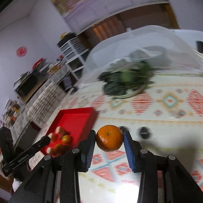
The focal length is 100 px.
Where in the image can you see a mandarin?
(109,138)

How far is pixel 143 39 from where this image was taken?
0.357 metres

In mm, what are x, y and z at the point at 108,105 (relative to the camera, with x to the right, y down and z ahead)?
(26, 14, 356)

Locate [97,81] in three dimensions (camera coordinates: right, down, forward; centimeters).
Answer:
(-2.2, -11.8, 54.6)

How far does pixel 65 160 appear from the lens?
0.206 feet

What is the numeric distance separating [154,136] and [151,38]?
1.351ft

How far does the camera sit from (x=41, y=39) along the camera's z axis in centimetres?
151.0

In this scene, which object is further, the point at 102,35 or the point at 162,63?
the point at 102,35

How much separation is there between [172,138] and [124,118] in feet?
0.496

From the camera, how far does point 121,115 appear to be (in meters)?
0.289

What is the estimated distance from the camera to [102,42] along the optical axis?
0.479m

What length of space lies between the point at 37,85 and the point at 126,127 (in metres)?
1.494

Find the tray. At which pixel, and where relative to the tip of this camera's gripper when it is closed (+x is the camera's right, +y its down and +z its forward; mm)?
(77,118), offset (-113, 26, 264)

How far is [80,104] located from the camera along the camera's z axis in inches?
18.30

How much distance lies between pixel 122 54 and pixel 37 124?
81.2 cm

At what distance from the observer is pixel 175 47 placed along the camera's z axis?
0.249 metres

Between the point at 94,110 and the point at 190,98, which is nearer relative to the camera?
the point at 190,98

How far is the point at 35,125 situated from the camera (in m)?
1.361

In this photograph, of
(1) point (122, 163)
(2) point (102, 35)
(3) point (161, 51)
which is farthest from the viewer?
(2) point (102, 35)
